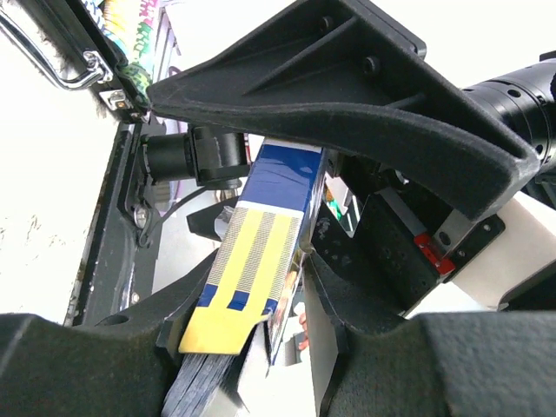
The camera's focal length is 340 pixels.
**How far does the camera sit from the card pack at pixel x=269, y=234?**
I'd say 3.8 in.

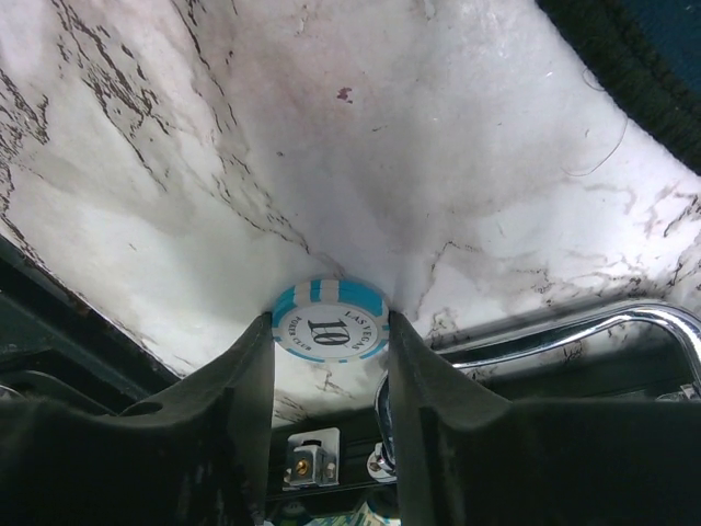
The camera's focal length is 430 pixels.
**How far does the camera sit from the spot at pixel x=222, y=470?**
I'd say 2.5 in.

